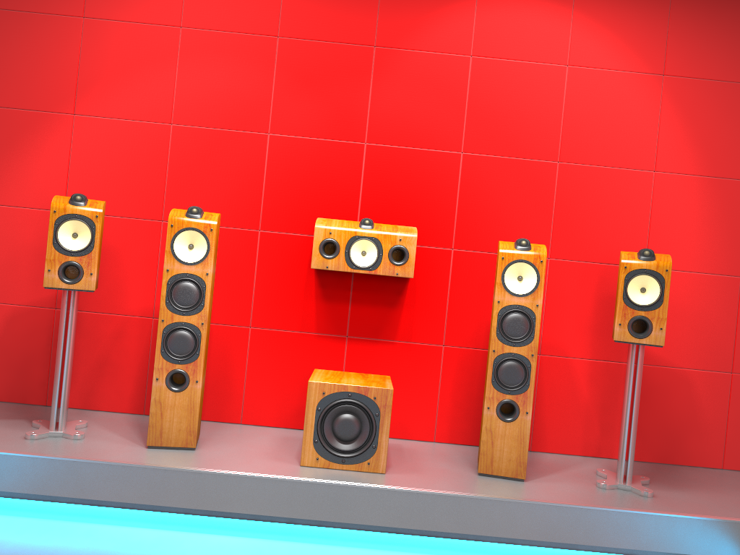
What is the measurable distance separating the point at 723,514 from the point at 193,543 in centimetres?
210

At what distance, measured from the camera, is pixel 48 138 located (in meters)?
3.28

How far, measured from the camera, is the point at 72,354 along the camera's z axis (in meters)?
2.84

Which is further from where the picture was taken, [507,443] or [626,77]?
[626,77]

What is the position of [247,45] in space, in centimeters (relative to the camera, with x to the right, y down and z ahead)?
(-63, -119, 329)

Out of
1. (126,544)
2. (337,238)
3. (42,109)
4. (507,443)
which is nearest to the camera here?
(126,544)

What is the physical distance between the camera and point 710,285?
3.31 m

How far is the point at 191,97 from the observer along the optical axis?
3.29m

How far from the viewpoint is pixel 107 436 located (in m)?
2.84

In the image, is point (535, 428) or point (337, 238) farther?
point (535, 428)

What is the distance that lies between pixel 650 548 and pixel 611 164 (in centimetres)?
183

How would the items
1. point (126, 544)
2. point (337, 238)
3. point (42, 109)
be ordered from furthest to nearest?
point (42, 109) → point (337, 238) → point (126, 544)

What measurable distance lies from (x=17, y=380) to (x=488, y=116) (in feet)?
9.08

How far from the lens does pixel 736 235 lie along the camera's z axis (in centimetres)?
332

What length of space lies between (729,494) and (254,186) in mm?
2668

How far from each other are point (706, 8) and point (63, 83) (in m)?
3.33

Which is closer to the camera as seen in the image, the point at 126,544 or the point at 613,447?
the point at 126,544

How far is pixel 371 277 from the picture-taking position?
3.30 meters

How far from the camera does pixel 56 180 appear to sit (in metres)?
3.28

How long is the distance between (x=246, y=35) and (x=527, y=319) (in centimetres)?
201

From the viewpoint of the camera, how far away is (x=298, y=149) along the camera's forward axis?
10.8ft

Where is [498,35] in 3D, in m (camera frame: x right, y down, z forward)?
(0.66, -1.25, 3.30)

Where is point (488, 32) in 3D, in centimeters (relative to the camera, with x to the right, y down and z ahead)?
(61, -126, 330)
